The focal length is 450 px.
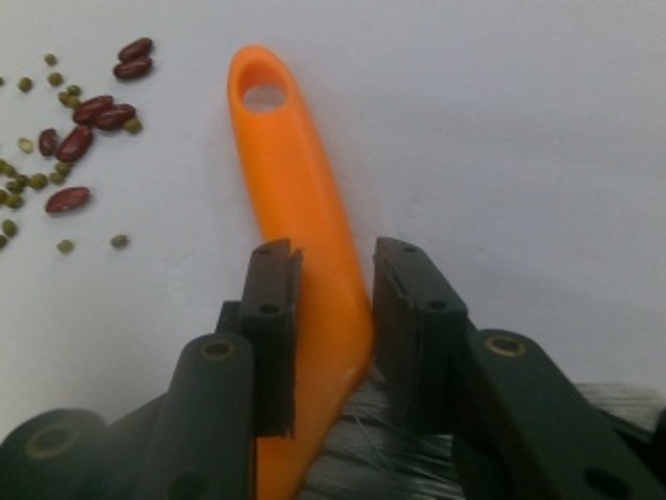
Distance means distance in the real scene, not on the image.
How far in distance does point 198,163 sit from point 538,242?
10.4 centimetres

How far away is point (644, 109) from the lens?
14.5cm

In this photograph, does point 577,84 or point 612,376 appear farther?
point 577,84

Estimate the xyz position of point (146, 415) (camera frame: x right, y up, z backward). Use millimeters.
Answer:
(-27, -24, -62)

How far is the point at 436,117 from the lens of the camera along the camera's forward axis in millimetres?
148

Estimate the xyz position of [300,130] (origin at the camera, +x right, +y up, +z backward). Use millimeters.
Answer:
(-8, 30, -114)

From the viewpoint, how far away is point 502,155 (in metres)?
0.141

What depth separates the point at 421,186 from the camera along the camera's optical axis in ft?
0.449

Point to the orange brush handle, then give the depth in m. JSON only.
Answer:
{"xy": [300, 196], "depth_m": 0.102}

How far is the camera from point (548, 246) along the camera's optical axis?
12.6 cm

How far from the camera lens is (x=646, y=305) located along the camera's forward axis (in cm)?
11.8

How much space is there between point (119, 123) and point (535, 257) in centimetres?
13.9

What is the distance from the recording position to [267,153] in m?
0.110

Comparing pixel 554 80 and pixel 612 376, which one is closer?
pixel 612 376

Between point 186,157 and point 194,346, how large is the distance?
9.5 centimetres

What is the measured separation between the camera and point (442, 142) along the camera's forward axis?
0.144m

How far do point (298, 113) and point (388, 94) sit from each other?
0.047 meters
